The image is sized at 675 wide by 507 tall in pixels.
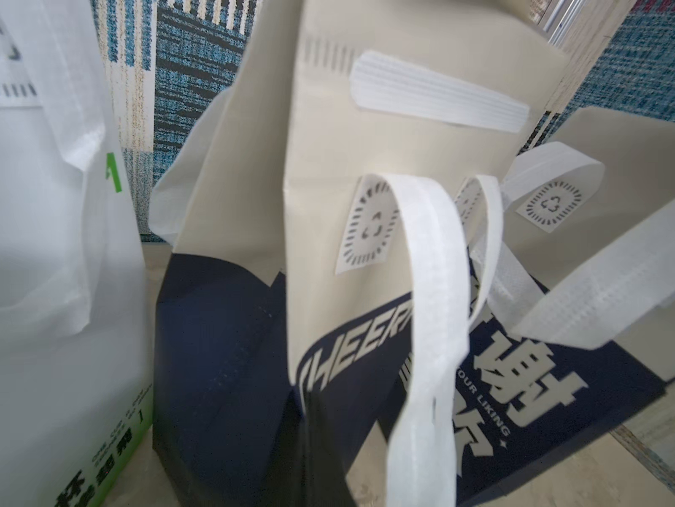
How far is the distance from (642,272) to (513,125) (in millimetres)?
77

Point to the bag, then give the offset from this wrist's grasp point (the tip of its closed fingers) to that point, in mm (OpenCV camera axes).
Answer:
[397, 144], offset (25, -73, -24)

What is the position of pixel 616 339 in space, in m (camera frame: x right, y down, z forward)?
(0.145, 0.042, 0.167)

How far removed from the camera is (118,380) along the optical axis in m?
0.124

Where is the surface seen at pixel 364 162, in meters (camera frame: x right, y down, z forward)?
(0.006, -0.020, 0.066)

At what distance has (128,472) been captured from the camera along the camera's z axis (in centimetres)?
17.0

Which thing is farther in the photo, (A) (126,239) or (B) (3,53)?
(A) (126,239)

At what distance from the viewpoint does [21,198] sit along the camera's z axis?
65 millimetres

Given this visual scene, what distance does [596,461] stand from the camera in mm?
354

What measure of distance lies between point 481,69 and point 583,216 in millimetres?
154

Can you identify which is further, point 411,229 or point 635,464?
point 635,464

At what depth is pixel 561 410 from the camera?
6.86 inches

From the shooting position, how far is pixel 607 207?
183 mm

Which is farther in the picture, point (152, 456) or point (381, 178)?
point (152, 456)

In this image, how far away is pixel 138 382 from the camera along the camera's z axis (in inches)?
5.58

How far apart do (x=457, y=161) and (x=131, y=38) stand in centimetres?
34.4

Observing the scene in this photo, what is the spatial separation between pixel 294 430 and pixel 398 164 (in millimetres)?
71

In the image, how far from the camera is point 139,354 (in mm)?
134
